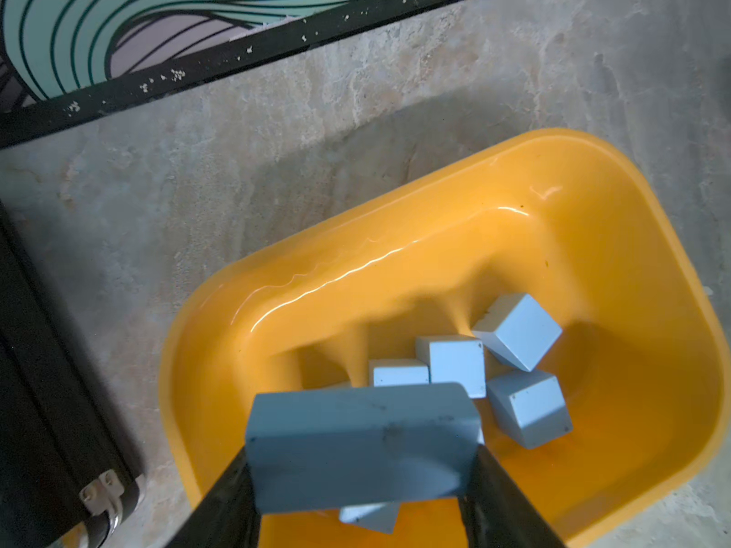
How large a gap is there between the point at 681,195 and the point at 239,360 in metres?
0.324

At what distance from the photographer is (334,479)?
0.263 feet

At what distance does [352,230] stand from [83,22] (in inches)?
8.69

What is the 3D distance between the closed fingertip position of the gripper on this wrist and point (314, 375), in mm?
103

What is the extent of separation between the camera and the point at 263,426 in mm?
77

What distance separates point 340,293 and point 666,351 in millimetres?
186

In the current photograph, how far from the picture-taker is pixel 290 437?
76mm

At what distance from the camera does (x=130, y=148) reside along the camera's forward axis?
206mm

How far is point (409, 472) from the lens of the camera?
0.270 ft

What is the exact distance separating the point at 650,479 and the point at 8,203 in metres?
0.388

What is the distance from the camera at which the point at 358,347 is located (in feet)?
0.642

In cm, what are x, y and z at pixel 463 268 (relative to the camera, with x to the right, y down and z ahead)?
(6.5, -0.3, 20.6)

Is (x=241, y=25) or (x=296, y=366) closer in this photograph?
(x=296, y=366)

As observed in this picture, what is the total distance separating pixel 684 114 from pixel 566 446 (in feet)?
0.807

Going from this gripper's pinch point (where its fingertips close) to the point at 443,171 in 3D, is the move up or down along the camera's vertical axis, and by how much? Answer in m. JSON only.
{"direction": "up", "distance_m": 0.097}

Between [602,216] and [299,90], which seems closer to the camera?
[602,216]

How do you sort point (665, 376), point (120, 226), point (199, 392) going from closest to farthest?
point (199, 392) < point (665, 376) < point (120, 226)

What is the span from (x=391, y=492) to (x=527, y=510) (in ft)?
0.110

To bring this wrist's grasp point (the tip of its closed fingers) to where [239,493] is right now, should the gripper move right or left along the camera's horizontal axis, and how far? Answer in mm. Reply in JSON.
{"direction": "left", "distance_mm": 29}

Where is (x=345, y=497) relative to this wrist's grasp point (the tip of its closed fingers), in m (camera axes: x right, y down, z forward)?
(-0.004, 0.004, -0.012)

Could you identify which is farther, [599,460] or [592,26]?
[592,26]

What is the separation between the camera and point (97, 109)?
8.75 inches

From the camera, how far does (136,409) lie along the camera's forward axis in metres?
0.184

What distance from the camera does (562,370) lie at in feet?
0.668

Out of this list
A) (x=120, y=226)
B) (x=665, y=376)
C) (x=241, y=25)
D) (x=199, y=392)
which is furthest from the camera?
(x=241, y=25)

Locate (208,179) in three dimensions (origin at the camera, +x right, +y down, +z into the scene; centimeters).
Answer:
(-10.7, -6.0, 20.7)

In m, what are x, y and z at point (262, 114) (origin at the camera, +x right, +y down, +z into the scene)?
(-0.072, -0.104, 0.216)
